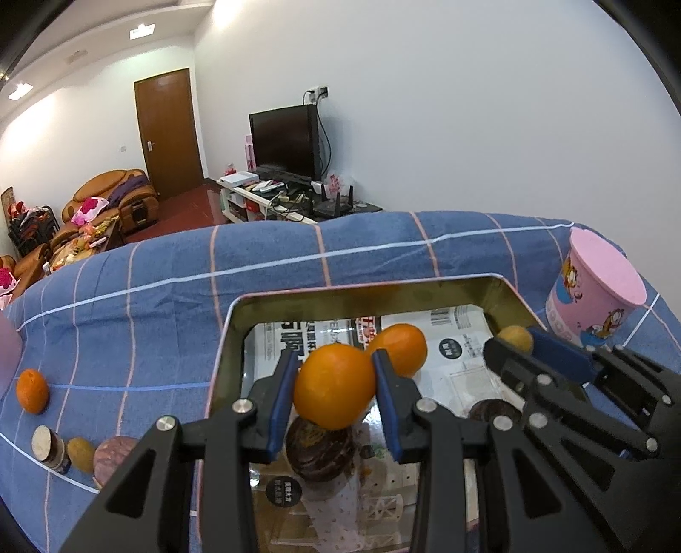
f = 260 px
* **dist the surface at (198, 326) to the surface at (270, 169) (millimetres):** 1739
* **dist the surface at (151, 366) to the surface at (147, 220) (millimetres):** 3106
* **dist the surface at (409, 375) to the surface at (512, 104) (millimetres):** 975
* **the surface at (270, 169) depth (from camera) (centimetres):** 164.9
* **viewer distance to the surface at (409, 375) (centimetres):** 15.3
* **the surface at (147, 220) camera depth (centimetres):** 238.3
